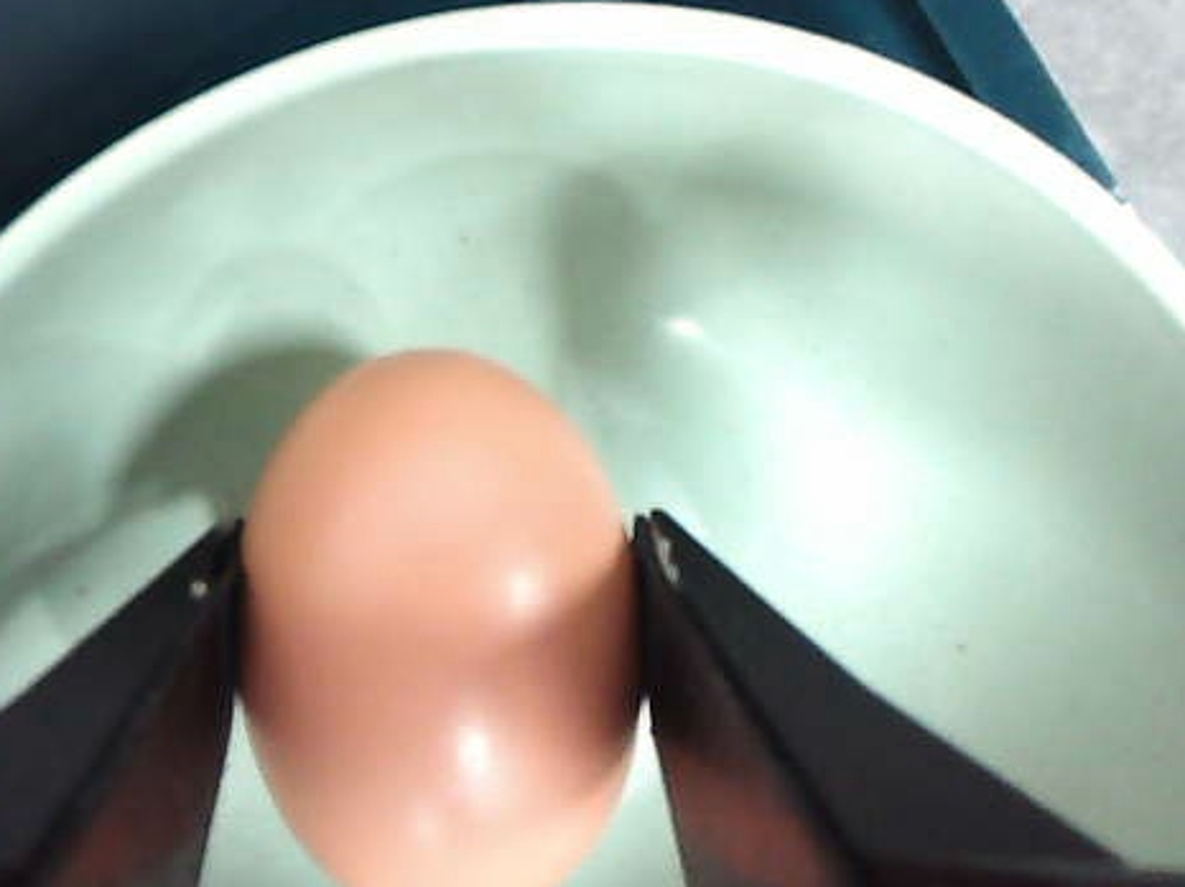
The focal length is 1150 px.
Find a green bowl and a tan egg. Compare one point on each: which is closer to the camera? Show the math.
Green bowl: pixel (844, 327), depth ≈ 13.4 cm
Tan egg: pixel (444, 620), depth ≈ 10.2 cm
Depths: 10.2 < 13.4
Closer to the camera: tan egg
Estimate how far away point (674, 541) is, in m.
0.117
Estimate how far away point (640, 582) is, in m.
0.113
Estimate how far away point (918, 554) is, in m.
0.137
